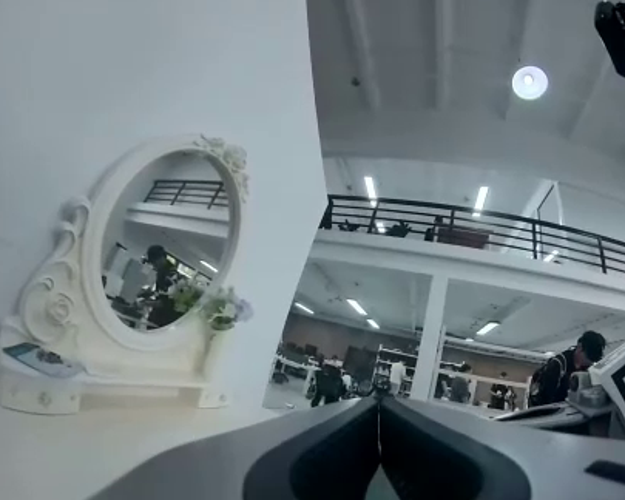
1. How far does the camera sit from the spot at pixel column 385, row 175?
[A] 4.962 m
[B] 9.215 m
A
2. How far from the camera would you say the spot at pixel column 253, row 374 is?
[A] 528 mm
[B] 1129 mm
B
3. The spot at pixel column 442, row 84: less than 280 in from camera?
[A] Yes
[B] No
A
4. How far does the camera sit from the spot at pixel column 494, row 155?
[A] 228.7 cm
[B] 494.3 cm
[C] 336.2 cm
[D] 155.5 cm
C
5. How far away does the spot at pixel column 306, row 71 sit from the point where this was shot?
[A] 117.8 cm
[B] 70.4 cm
A
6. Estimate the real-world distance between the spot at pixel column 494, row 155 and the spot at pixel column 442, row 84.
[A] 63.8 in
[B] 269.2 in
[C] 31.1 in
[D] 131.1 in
A
